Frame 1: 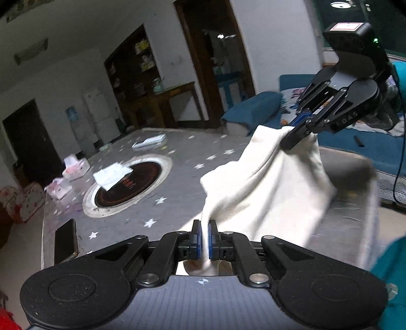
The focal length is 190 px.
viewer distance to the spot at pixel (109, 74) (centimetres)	381
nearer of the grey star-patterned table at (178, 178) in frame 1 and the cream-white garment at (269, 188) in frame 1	cream-white garment
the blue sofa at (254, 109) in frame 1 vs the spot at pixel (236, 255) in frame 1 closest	spot at pixel (236, 255) in frame 1
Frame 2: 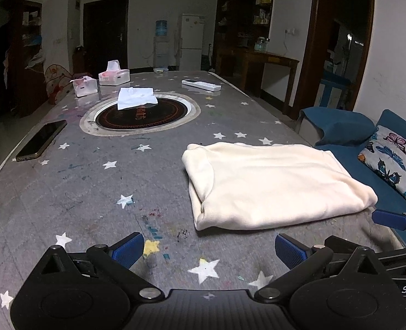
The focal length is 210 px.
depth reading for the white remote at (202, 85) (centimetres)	66
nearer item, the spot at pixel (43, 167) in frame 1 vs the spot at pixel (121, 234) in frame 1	spot at pixel (121, 234) in frame 1
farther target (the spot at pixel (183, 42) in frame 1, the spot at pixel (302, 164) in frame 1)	spot at pixel (183, 42) in frame 1
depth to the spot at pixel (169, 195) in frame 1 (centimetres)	40
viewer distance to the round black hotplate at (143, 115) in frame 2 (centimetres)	47
